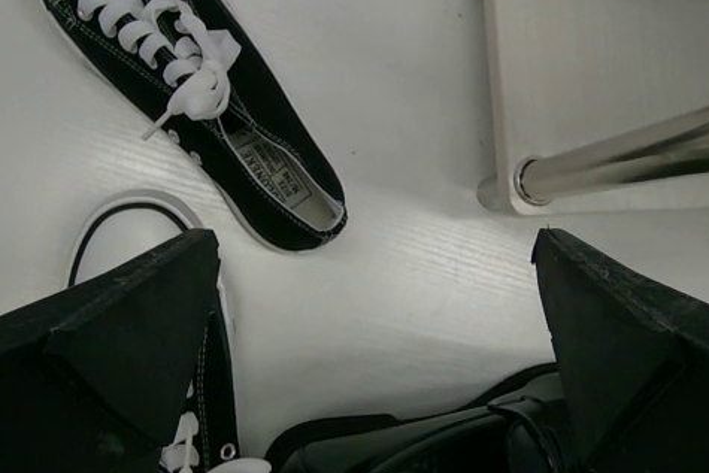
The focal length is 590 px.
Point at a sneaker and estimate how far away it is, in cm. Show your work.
Location: (141, 14)
Opposite edges: (139, 108), (242, 28)
Apparent size = √((242 − 139)² + (108 − 28)²) = 130 px
Physical size ≈ 7.6 cm
Depth = focal length × physical size ÷ apparent size = 590 × 7.6 ÷ 130 = 34.5 cm
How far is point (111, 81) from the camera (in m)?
0.335
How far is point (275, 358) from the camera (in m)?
0.363
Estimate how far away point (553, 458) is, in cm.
31.4
